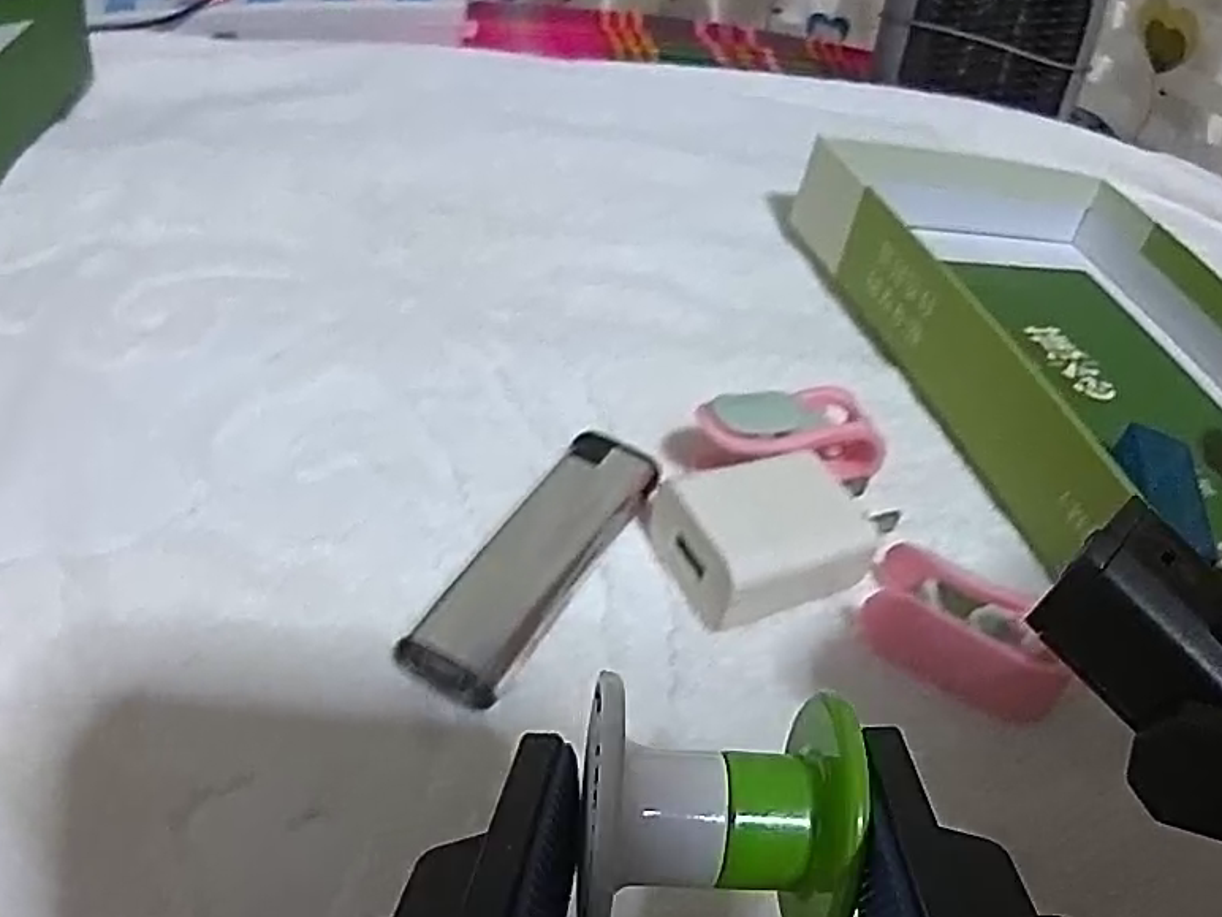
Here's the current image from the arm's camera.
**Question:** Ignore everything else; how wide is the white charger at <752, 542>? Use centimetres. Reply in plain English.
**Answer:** 4.4 centimeters

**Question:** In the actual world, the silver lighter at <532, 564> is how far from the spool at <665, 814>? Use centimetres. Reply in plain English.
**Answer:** Around 10.4 centimeters.

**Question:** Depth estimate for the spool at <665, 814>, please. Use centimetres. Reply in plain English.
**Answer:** Approximately 10.0 centimeters.

